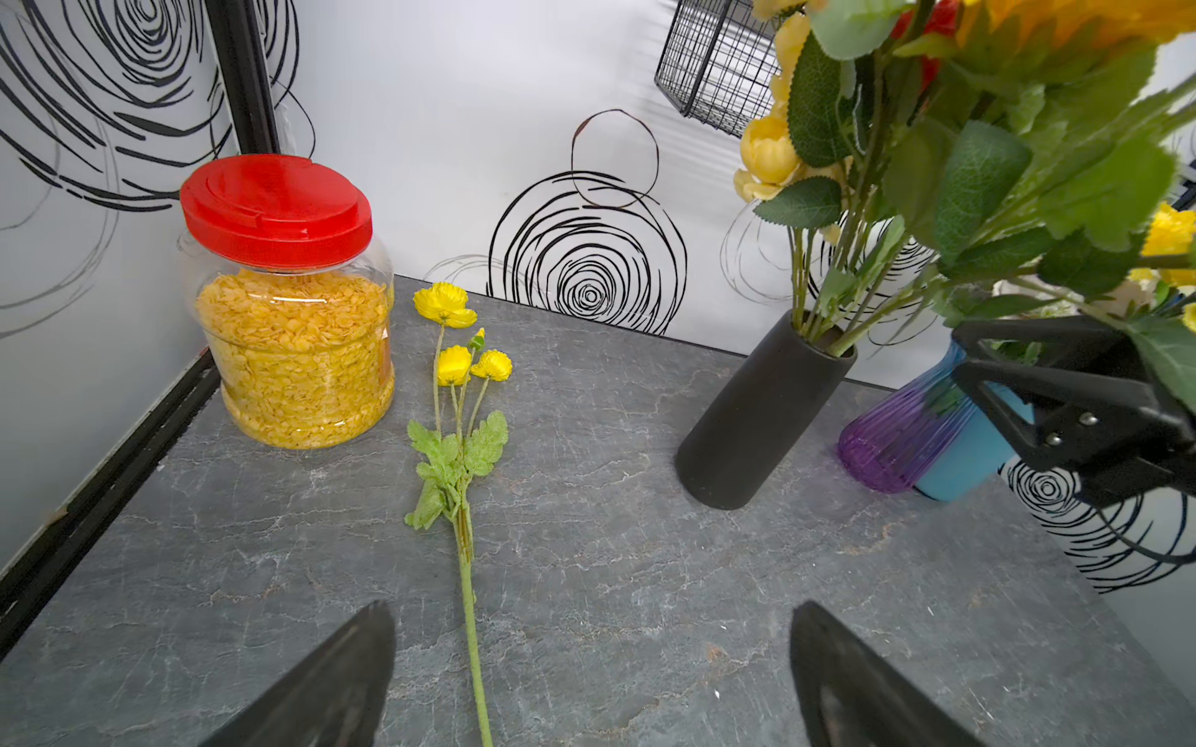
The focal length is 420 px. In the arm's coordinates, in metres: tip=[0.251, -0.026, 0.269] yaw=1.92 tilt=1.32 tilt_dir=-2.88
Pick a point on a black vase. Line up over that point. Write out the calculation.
Black vase: pixel (782, 385)
Going straight down, the gripper lands: below the image
Gap right in the image: about 0.206 m
Gap up in the image: about 0.233 m
Image right, in the arm's axes = (cos(yaw), sin(yaw)) = (cos(1.92), sin(1.92)) = (-0.342, 0.940)
Image up, in the arm's axes = (-sin(yaw), cos(yaw)) = (-0.940, -0.342)
Move = gap right * image right + gap up * image up = 0.206 * (-0.342, 0.940) + 0.233 * (-0.940, -0.342) = (-0.289, 0.114) m
Target = tip + move = (0.251, -0.026) + (-0.289, 0.114) = (-0.038, 0.088) m
Distance to move = sqrt((-0.289)^2 + 0.114^2) = 0.311 m
Lined up before moving (within 0.02 m)? 0.311 >= 0.02, so no
